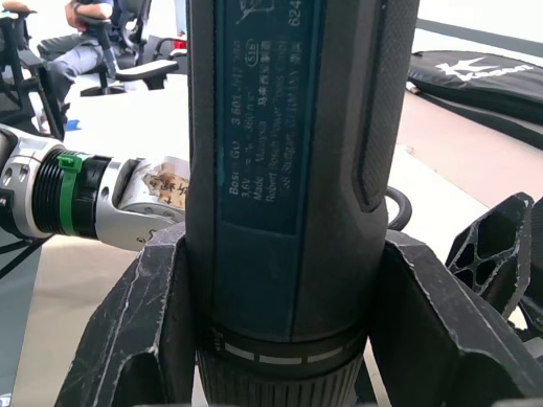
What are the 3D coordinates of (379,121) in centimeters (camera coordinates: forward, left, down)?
(6.3, -1.6, -1.2)

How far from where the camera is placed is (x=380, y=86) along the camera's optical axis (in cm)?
6.1

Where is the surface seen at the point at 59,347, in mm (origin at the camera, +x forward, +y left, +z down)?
(248, 130, 88)

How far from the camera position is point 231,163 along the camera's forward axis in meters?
0.06

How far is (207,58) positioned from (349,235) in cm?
3.6

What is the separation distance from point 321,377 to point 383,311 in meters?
0.02

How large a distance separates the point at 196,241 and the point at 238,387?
1.26 inches

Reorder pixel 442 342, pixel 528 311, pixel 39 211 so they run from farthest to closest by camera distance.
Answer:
pixel 39 211, pixel 528 311, pixel 442 342

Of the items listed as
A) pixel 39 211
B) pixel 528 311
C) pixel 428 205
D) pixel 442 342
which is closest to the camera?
pixel 442 342

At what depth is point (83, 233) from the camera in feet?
0.83

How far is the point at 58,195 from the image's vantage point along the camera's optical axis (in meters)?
0.24

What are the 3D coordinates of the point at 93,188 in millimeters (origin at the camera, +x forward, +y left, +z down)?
(243, 107, -9)

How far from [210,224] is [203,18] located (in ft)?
0.11

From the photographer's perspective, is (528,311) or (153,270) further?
(528,311)

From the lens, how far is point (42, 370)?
0.763ft

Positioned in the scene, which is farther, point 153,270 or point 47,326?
point 47,326

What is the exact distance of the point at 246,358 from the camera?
0.08 metres

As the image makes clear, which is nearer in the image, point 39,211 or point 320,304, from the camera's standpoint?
point 320,304

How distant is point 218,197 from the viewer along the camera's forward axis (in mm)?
67

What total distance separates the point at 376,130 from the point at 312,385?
0.05m

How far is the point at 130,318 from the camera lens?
2.41 inches

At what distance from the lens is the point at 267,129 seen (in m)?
0.06

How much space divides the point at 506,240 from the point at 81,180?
221mm
